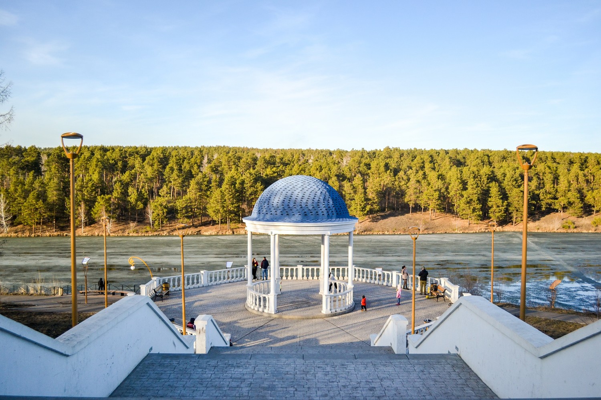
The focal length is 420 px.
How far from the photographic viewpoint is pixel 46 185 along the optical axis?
7181 cm

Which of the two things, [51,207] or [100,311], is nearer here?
[100,311]

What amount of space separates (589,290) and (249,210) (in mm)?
57501

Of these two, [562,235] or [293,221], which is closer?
[293,221]

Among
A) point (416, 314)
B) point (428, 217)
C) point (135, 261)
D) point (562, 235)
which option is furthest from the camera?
point (428, 217)

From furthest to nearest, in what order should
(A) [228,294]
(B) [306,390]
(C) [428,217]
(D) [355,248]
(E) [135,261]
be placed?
(C) [428,217] > (D) [355,248] > (E) [135,261] > (A) [228,294] > (B) [306,390]

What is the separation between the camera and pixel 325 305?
1659 centimetres

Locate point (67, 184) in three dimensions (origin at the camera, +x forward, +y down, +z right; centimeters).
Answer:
(7862, -292, -4407)

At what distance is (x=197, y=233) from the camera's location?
227 ft

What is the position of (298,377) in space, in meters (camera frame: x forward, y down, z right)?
(6.86, 2.94, -0.03)

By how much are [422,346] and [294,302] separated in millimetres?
8922

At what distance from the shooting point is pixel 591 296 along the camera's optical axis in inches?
1031

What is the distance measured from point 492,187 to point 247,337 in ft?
233

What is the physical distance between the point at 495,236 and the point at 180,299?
5791 centimetres

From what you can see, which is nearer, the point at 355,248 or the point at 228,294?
the point at 228,294

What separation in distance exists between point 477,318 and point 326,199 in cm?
1116

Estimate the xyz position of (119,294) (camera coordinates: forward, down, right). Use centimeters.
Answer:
(2280, 520, -994)

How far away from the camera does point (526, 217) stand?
10.2 meters

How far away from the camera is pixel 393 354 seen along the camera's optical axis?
8.32 meters

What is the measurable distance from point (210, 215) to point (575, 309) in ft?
190

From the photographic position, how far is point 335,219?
17.4 m

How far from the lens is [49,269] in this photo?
37.0 metres

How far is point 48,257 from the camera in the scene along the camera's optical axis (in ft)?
146
